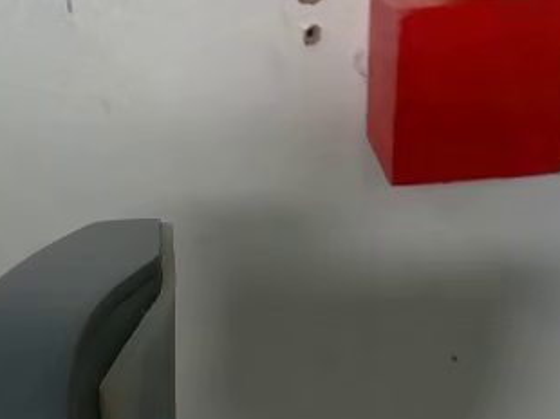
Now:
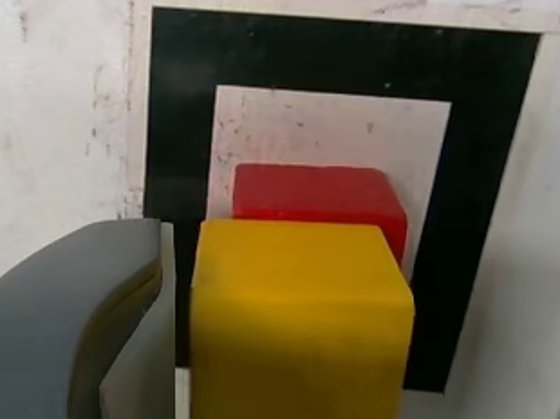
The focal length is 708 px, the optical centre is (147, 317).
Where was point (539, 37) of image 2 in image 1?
out of view
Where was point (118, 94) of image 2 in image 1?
out of view
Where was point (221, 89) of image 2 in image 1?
out of view
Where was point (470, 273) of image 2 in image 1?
out of view
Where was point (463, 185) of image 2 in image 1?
out of view
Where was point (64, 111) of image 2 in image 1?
out of view
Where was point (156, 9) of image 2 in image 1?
out of view
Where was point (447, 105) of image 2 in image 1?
out of view
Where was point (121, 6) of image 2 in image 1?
out of view
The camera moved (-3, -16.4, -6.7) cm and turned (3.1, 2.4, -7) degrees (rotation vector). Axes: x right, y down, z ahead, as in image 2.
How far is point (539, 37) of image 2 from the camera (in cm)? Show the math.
Same point in image 1: out of view, so can't triangulate
Estimated depth ≈ 16.9 cm
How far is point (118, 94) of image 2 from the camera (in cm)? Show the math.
Same point in image 1: out of view, so can't triangulate
Estimated depth ≈ 18.8 cm
